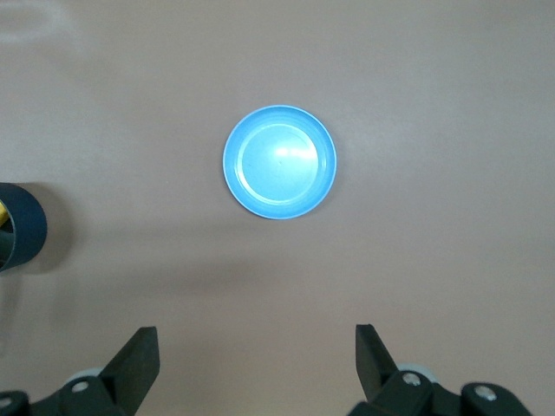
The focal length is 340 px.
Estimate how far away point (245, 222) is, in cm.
61.7
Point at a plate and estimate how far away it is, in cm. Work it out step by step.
Position in the image: (280, 158)
Endpoints: (223, 162), (336, 162)
Span in the image = 336 − 223 = 113 px
Real span ≈ 19.7 cm
Depth = focal length × real span ÷ span in the image = 340 × 19.7 ÷ 113 = 59.3 cm
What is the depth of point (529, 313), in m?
0.620
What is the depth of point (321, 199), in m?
0.585
